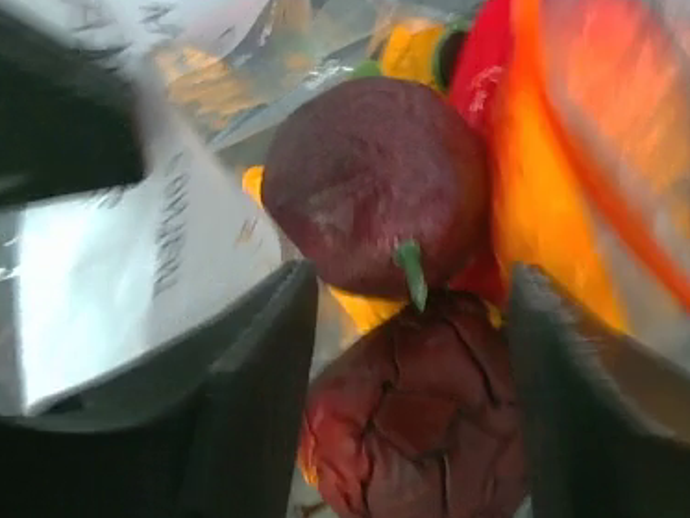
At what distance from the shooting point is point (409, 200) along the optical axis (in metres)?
0.17

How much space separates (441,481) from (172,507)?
0.12m

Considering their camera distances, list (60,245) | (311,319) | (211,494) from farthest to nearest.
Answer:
(311,319)
(60,245)
(211,494)

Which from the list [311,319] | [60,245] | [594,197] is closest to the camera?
[60,245]

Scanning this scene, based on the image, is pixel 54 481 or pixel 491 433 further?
pixel 491 433

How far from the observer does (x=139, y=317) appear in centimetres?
11.1

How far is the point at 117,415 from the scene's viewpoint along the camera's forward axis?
7.3 cm

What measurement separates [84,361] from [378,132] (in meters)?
0.09

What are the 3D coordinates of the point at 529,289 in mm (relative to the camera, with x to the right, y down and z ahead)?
(33, 5, 127)

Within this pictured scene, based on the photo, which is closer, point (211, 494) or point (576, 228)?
point (211, 494)

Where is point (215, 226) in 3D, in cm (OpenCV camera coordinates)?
(-2.0, -0.5, 11.6)

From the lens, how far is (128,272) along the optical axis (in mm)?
107

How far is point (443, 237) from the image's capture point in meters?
0.17

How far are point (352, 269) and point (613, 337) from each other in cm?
8.5

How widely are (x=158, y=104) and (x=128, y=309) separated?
31 millimetres

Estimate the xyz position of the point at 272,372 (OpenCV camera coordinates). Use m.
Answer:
(-0.010, 0.016, 0.107)

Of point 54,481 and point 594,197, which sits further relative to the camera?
point 594,197

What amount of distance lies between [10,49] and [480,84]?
0.15m

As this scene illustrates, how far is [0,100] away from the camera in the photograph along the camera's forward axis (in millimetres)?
81

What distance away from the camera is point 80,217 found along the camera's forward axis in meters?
0.10

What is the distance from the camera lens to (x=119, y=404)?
0.08 metres

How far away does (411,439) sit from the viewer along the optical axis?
180mm
